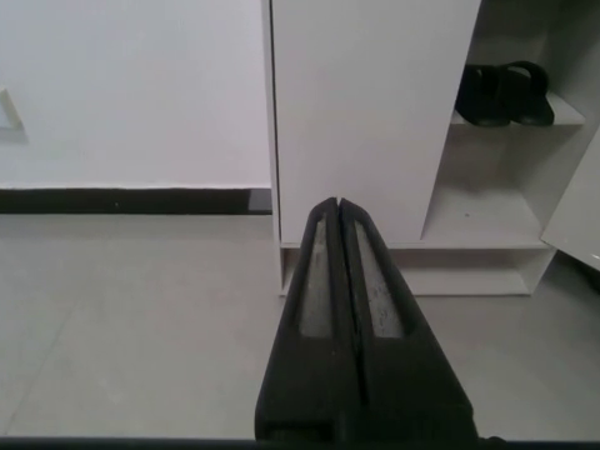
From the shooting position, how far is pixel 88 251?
0.802m

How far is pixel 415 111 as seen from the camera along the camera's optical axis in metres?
0.493

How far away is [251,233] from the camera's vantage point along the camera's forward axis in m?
0.837

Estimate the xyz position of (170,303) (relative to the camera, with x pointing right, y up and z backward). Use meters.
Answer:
(-0.224, -0.136, -0.712)

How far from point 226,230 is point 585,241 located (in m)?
0.621

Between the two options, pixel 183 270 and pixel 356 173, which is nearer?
pixel 356 173

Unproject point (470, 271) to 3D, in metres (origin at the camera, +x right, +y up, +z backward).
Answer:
(0.310, -0.086, -0.741)

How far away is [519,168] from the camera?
2.453ft

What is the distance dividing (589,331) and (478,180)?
318 mm

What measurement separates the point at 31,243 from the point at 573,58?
100.3 centimetres

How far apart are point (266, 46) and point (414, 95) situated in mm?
178

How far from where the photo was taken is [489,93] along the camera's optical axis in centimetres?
60.6

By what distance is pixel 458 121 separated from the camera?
0.568 meters

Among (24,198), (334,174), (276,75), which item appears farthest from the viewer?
(24,198)

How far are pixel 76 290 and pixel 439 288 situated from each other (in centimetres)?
64.4

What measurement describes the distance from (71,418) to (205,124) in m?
0.517

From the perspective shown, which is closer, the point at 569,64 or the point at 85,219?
the point at 569,64

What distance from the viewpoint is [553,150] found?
0.639 metres

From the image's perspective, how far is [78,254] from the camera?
0.797 metres

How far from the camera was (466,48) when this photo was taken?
446 mm

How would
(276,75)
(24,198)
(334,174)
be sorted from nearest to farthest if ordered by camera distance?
(276,75) < (334,174) < (24,198)

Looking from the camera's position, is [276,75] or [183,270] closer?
[276,75]

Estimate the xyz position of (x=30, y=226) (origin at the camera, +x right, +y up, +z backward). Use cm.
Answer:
(-56.0, -0.4, -85.5)
